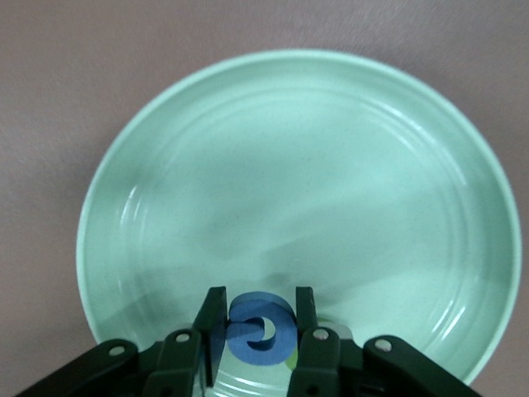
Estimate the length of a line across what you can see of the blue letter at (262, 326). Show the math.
True span ~ 3.0 cm
Endpoints: (258, 364), (267, 293)
Span in the image = sqrt((267 - 258)**2 + (364 - 293)**2) = 72 px
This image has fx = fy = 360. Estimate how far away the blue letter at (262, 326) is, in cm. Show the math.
Distance = focal length * true span / span in the image = 360 * 3.0 / 72 = 15.0 cm
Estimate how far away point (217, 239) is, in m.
0.181
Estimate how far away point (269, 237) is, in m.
0.180
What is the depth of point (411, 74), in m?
0.166
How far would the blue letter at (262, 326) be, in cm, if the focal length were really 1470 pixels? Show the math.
Distance = focal length * true span / span in the image = 1470 * 3.0 / 72 = 61.2 cm
